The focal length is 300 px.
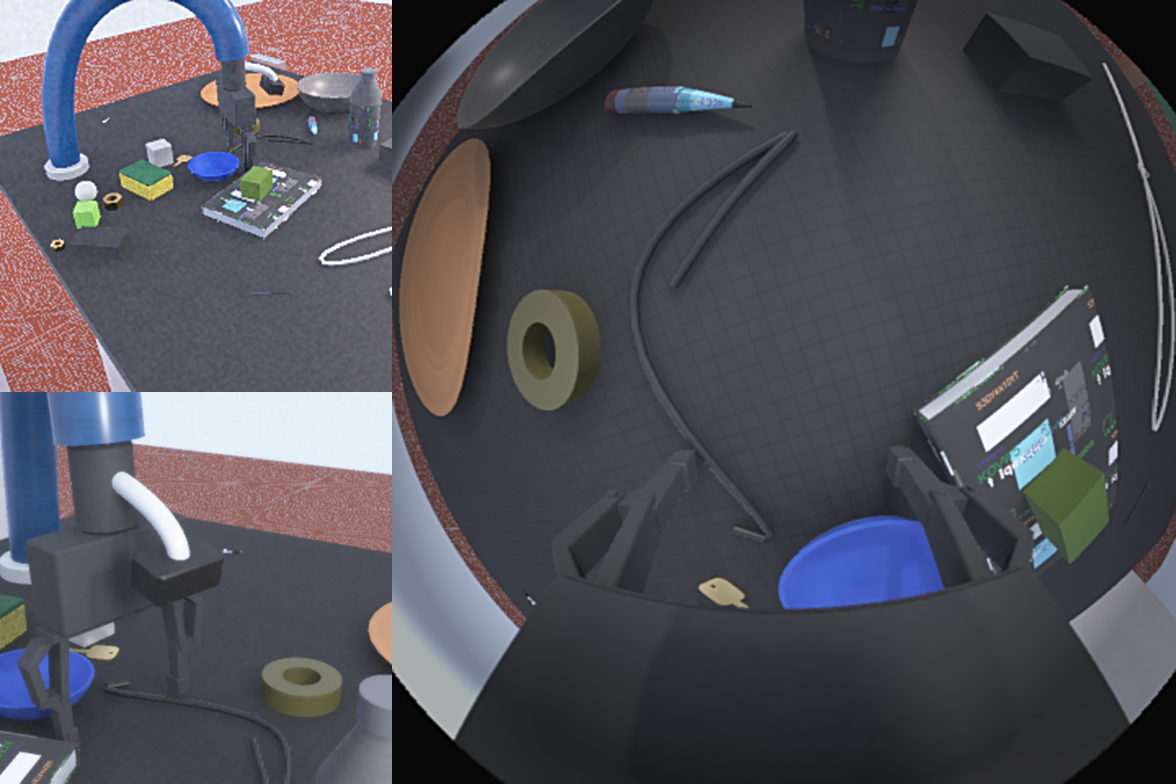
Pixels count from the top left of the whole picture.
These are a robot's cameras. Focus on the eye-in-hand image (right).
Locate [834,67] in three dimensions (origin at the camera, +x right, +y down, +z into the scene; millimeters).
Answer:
(28, -180, 93)

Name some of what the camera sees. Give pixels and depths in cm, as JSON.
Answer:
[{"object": "block", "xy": [1068, 502], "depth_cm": 9.3}, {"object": "key", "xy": [723, 590], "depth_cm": 17.2}, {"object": "book", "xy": [1029, 412], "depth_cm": 11.4}, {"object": "marker", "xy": [665, 101], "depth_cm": 9.2}, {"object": "bowl", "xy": [861, 564], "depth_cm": 15.7}]

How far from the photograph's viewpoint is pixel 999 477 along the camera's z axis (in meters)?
0.12

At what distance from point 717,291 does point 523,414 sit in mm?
169

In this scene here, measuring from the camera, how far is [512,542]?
198 millimetres

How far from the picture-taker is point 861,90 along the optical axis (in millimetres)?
97

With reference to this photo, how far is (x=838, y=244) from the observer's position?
12.1 centimetres

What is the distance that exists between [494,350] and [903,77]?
0.32 m

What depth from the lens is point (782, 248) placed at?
0.12m

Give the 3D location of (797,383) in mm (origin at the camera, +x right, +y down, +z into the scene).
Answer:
(6, -4, 138)

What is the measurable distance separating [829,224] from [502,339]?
22.6cm

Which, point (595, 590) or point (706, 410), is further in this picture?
point (706, 410)

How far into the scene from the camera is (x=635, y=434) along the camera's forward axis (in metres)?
0.15

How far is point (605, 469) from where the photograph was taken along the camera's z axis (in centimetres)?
15.8

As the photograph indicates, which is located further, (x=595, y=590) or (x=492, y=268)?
(x=492, y=268)

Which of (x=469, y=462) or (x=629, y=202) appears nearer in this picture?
(x=629, y=202)

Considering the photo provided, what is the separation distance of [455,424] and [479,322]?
132 mm

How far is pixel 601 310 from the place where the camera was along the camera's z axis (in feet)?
0.44
